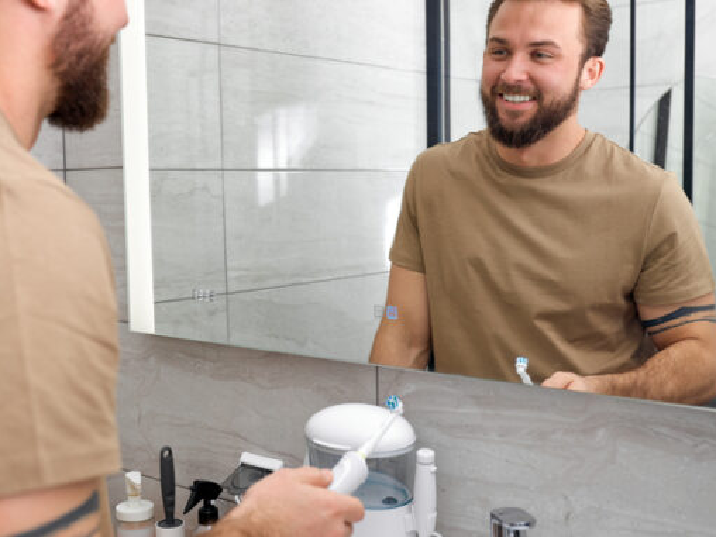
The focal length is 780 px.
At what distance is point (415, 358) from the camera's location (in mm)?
1082

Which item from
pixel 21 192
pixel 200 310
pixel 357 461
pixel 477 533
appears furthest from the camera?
pixel 200 310

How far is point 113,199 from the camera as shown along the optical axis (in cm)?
146

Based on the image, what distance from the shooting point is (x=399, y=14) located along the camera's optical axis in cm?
102

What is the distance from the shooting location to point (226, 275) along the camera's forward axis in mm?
1296

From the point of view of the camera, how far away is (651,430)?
0.94 metres

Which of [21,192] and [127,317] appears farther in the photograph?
[127,317]

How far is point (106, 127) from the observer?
4.78 feet

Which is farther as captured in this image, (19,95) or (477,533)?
(477,533)

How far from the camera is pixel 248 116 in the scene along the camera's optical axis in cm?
122

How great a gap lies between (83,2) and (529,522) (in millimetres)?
724

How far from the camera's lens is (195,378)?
1386mm

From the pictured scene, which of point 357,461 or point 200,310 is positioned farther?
point 200,310

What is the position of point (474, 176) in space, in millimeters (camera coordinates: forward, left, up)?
(991, -145, 115)

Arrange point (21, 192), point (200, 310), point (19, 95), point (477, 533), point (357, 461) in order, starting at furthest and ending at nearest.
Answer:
point (200, 310) → point (477, 533) → point (357, 461) → point (19, 95) → point (21, 192)

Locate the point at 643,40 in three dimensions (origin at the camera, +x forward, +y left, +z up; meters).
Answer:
(0.85, -0.30, 0.24)

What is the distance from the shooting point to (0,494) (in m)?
0.44

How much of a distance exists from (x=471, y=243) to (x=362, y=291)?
0.18m

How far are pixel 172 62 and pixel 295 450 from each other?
0.68 m

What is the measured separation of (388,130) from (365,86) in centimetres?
7

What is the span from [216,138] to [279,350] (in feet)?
1.19

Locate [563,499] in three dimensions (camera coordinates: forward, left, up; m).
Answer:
(1.01, -0.26, -0.29)

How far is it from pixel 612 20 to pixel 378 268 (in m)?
0.43
